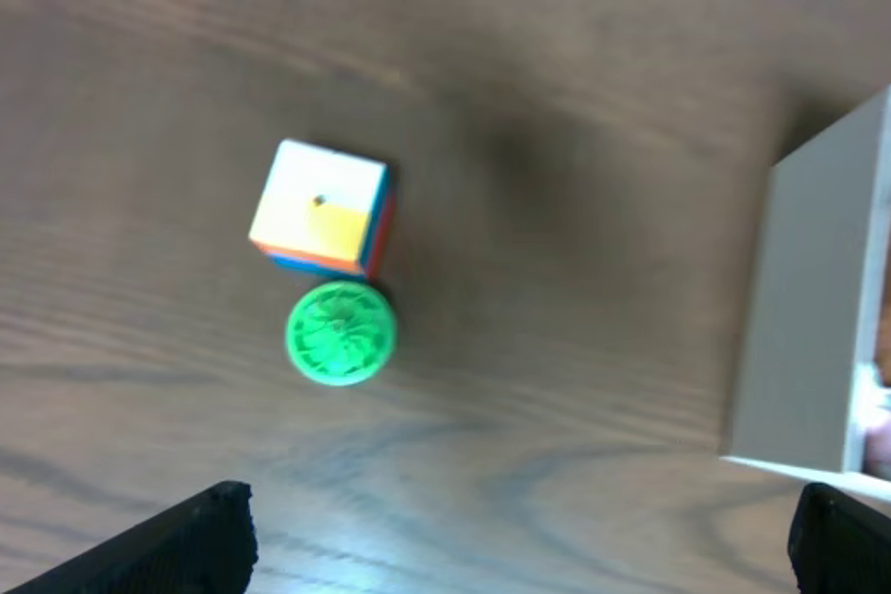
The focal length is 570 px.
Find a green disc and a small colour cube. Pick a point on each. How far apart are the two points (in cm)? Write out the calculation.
Green disc: pixel (343, 318), depth: about 27.8 cm
Small colour cube: pixel (323, 211), depth: about 26.0 cm
Gap in the image plane: about 5.0 cm
Depth gap = 27.8 - 26.0 = 1.8 cm
Straight-line distance = sqrt(gap in the image plane^2 + depth gap^2) = sqrt(5.0^2 + 1.8^2) = 5.3 cm
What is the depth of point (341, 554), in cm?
28.3
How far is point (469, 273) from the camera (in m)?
0.317
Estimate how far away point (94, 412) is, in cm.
27.7
